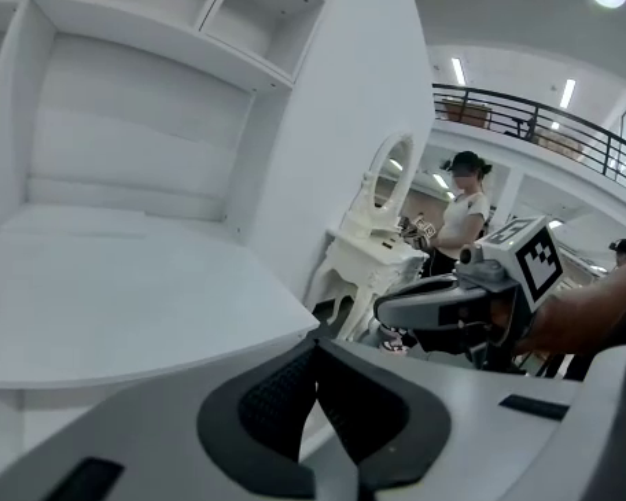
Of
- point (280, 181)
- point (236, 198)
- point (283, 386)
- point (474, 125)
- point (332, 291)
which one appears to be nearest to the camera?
point (283, 386)

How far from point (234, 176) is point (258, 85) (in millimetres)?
331

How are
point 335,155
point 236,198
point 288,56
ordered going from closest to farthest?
point 288,56 → point 236,198 → point 335,155

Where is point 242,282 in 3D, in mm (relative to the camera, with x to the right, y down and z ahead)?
(-168, 76, 481)

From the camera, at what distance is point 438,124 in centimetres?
319.4

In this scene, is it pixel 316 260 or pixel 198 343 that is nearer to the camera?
pixel 198 343

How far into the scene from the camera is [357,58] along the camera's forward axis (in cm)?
80.8

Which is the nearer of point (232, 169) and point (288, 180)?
point (232, 169)

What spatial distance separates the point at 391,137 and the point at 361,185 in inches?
16.63

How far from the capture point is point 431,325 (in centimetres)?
17.2

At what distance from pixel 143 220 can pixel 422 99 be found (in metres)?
2.027

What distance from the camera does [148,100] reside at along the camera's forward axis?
0.439m

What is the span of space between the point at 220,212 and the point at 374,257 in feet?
2.653

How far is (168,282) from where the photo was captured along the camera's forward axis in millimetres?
373

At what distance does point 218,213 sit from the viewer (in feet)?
2.546

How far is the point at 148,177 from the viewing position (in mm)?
551

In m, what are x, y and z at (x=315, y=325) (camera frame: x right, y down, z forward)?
(0.004, 0.164, 0.437)

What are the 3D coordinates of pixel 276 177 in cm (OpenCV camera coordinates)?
(-16.4, -32.7, 89.0)

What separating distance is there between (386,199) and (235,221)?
1383 millimetres

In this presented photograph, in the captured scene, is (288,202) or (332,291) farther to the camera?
(332,291)

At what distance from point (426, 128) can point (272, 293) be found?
6.662 ft

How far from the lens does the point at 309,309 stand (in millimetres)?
1524

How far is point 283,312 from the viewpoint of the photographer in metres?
0.434
